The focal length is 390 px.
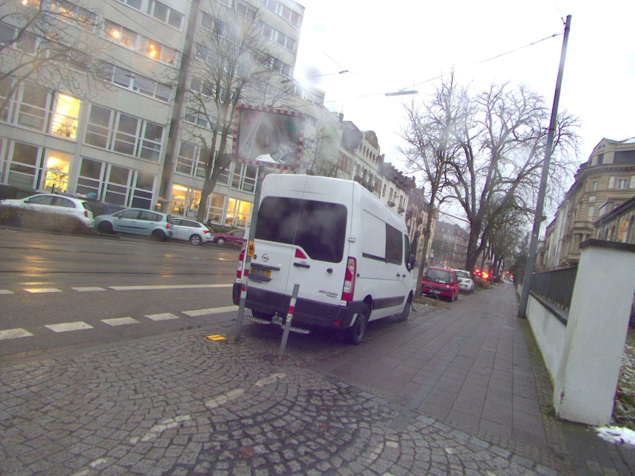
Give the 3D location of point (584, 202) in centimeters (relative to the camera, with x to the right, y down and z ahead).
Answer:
(3423, -445, 4883)

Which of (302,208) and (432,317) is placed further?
(432,317)

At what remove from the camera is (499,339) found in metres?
8.75

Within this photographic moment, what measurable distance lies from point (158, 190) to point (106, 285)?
84.0ft

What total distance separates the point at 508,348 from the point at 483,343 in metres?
0.50

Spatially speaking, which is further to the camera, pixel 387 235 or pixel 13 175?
pixel 13 175

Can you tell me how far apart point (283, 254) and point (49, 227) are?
1439cm

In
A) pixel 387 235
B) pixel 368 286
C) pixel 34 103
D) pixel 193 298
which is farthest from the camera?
pixel 34 103

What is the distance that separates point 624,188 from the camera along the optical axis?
145 ft

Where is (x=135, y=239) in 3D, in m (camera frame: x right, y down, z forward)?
(-9.21, 0.10, 20.38)

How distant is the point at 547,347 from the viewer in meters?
6.88

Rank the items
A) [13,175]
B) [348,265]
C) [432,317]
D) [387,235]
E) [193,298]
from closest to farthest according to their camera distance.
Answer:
[348,265]
[387,235]
[193,298]
[432,317]
[13,175]

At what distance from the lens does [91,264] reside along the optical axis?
9.71m

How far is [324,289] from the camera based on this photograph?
224 inches

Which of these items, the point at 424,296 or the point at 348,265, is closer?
the point at 348,265

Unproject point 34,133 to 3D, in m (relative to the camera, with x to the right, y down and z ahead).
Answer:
(-18.46, -6.53, 26.73)

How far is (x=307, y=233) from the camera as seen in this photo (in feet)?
19.1

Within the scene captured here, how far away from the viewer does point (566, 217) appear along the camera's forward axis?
221ft

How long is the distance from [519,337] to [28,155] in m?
35.2

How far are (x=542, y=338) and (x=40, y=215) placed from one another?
18.4 meters

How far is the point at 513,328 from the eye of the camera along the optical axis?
37.4 feet

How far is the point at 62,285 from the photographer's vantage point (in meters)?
6.94

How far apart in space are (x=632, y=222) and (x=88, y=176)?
41204mm
